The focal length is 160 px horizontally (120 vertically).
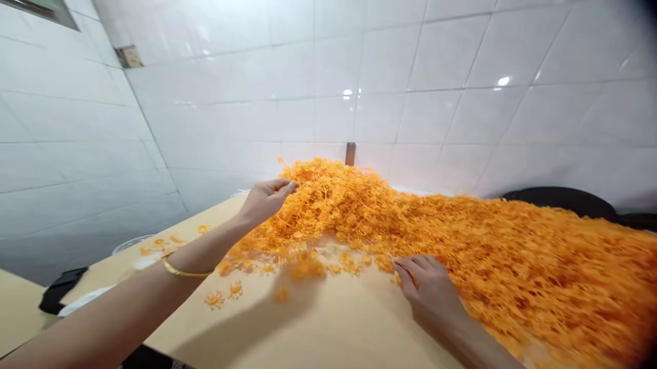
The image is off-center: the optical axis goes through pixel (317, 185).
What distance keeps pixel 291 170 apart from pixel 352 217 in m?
0.26

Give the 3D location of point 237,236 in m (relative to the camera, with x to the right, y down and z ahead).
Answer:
(-0.106, 0.090, 0.212)

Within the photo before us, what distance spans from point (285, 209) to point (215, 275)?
0.23 metres

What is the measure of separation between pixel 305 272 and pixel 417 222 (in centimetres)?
34.4

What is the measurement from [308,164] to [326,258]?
332 millimetres

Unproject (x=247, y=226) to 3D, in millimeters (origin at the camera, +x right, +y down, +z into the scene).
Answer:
(-94, 74, 216)

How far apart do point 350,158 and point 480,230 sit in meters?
0.45

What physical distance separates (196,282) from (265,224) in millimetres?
182

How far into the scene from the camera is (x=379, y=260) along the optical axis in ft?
1.16

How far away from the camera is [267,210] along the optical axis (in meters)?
0.23

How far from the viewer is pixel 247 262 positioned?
34.6 cm

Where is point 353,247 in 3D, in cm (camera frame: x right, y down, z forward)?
(8.7, 20.0, 39.2)

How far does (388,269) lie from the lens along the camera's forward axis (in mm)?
335

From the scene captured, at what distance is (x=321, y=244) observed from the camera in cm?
40.7

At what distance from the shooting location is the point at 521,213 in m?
0.39

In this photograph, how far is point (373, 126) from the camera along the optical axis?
57.3cm

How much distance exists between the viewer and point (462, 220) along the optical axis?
1.370 feet

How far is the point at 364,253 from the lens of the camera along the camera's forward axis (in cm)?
37.6
